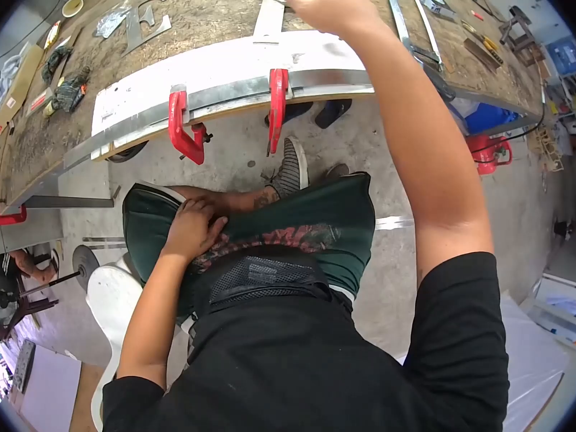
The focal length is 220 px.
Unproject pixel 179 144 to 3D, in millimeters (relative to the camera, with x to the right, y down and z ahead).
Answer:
(-125, -83, 224)

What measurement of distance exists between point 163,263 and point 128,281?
1.564ft

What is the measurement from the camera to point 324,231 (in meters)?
0.459

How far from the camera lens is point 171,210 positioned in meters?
0.424

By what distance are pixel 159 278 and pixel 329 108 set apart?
41.59 inches

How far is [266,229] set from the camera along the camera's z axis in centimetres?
45.5

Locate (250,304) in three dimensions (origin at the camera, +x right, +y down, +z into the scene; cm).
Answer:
(-5.2, 12.2, 28.7)

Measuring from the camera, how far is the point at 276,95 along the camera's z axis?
0.216 meters

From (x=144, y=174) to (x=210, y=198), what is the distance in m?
0.782

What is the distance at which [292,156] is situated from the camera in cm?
60.3

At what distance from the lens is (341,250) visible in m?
0.453

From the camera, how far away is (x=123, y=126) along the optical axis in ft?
0.739

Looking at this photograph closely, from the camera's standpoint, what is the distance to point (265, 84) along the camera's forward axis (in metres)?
0.234

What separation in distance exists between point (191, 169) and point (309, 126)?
621mm

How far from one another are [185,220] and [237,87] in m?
0.258

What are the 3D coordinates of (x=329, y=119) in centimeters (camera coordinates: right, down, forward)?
(21.1, -49.3, 104.0)

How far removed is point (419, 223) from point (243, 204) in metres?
0.437

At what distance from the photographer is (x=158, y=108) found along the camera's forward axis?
0.225 m
